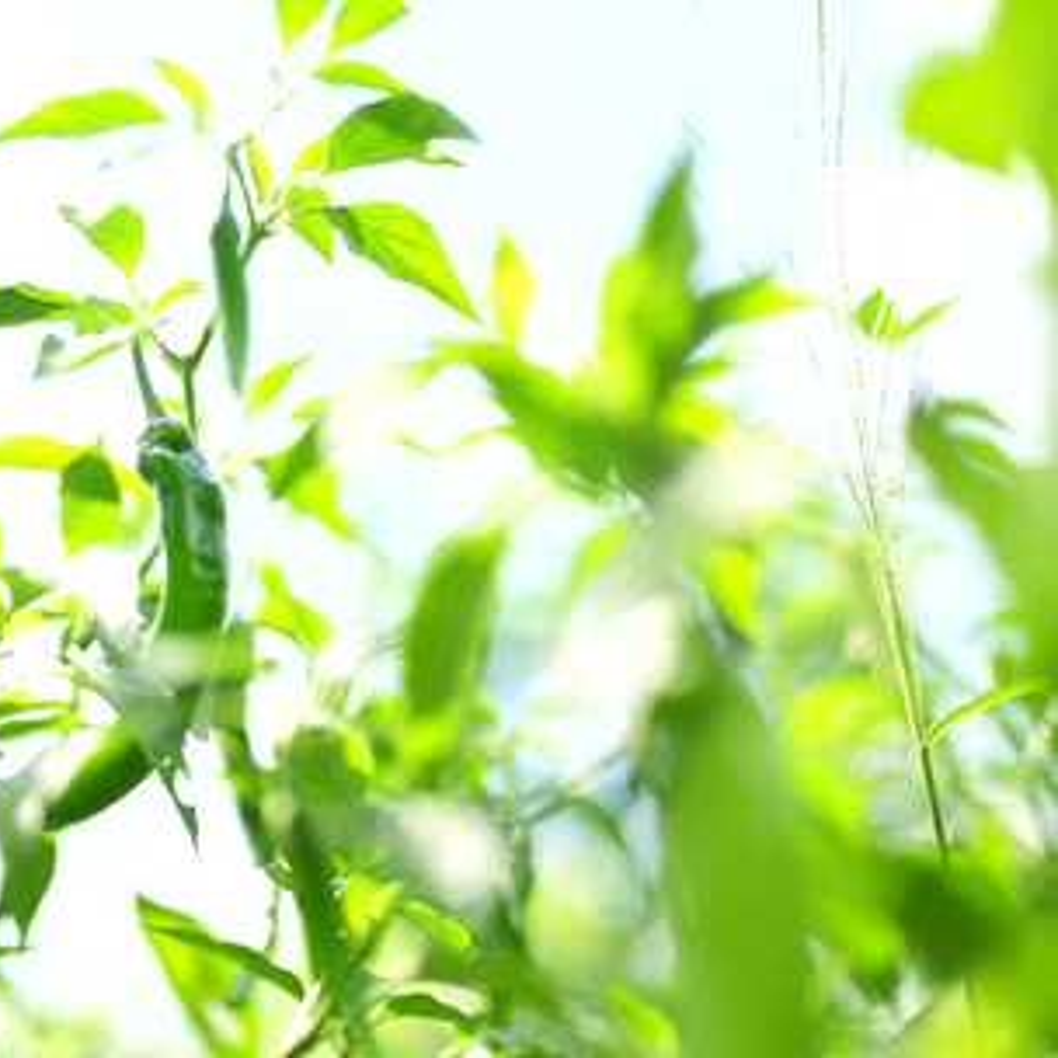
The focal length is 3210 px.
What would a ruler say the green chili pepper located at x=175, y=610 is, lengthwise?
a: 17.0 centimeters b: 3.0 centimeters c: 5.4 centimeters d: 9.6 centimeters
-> d
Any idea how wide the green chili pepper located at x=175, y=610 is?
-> 1.6 centimeters
